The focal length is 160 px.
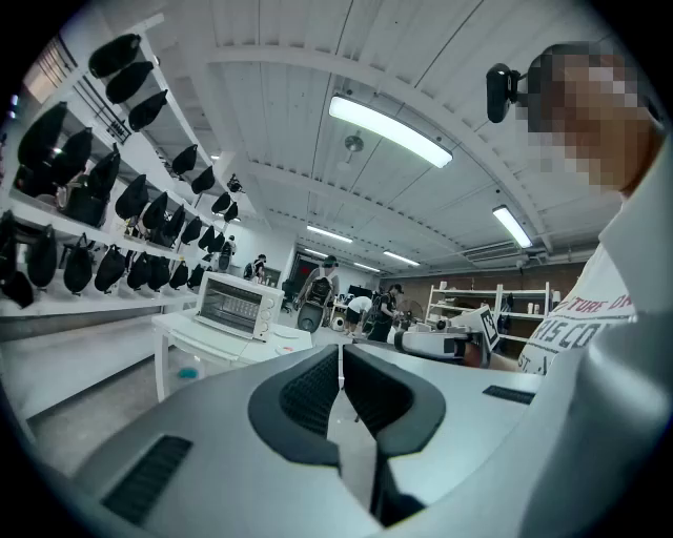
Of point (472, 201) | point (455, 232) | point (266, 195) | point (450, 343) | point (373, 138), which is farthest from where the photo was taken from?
point (266, 195)

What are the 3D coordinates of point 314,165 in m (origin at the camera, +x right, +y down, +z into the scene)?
(-0.364, -1.605, 2.231)

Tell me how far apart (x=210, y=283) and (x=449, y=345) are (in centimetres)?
98.8

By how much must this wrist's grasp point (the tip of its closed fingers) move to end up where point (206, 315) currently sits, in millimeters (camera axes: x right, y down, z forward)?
(-721, 209, 588)

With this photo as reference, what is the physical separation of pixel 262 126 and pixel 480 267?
16.809 feet

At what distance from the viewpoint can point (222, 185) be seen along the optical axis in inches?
52.50

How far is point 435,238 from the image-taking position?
10.232ft

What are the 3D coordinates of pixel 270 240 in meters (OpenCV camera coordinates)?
(-2.160, -0.883, 4.832)

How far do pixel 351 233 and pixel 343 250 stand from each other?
2.376 ft

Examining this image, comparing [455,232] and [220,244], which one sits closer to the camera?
[220,244]

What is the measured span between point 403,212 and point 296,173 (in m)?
2.117

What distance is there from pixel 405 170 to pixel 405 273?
3857mm

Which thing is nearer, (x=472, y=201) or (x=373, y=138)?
(x=373, y=138)

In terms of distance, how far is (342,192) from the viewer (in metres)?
2.681

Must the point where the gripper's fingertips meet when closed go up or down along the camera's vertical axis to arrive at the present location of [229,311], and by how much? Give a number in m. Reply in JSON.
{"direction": "down", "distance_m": 0.225}

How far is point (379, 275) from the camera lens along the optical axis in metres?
5.443

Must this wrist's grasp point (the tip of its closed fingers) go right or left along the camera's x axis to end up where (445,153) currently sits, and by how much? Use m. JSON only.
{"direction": "right", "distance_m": 0.957}

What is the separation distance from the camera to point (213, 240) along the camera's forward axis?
1.414 metres

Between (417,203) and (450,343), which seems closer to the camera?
(450,343)

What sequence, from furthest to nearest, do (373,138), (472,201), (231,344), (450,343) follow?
(472,201), (373,138), (231,344), (450,343)

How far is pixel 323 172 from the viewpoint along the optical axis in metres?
2.380

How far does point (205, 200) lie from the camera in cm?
167.3

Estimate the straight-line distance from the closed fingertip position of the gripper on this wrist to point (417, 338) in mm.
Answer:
117

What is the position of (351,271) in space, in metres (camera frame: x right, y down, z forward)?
(0.450, 0.136, 5.253)

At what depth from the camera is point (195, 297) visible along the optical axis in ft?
4.619

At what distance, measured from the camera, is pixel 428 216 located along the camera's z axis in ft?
8.947

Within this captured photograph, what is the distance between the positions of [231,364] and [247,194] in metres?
3.516
